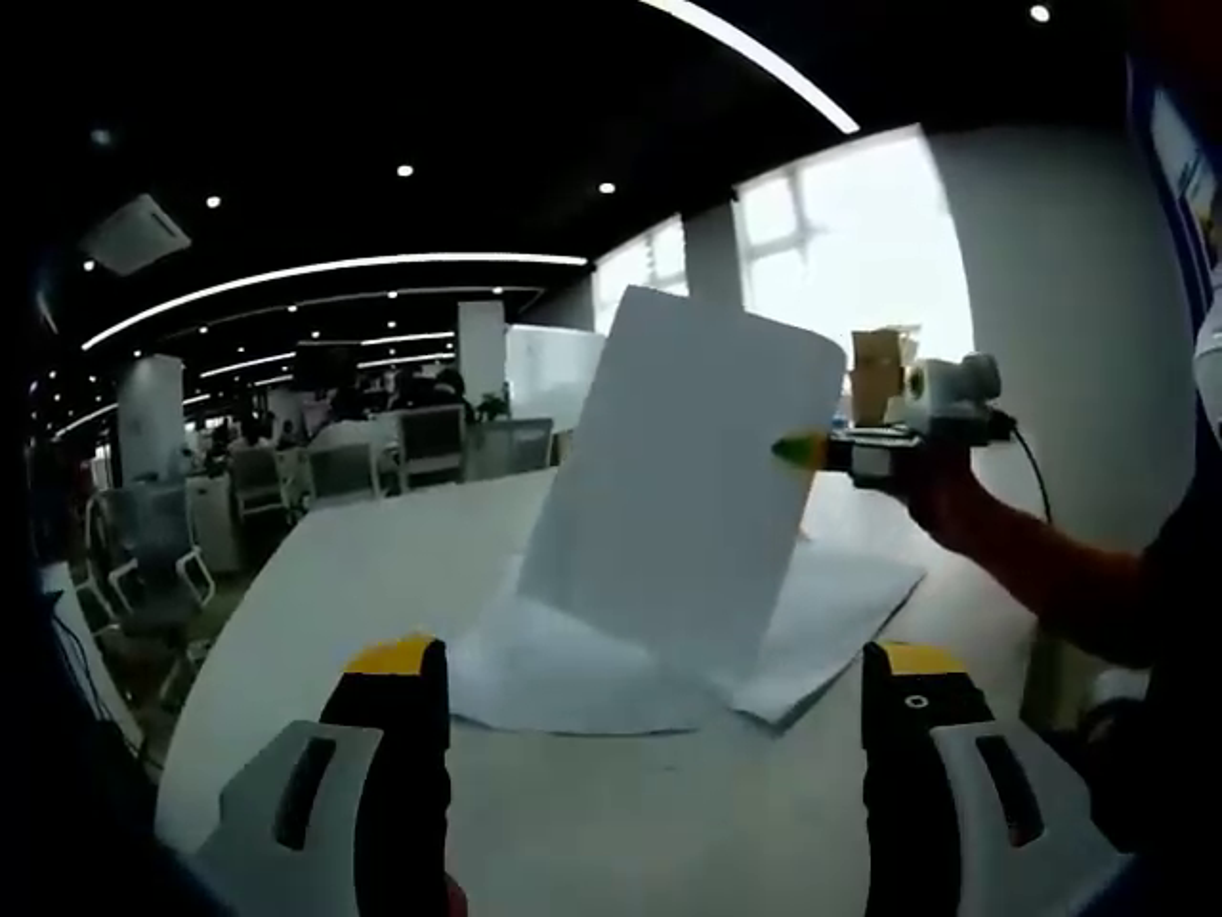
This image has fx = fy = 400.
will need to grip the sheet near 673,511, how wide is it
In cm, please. 20.1 cm
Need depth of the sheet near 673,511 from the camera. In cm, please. Approximately 33.2 cm.
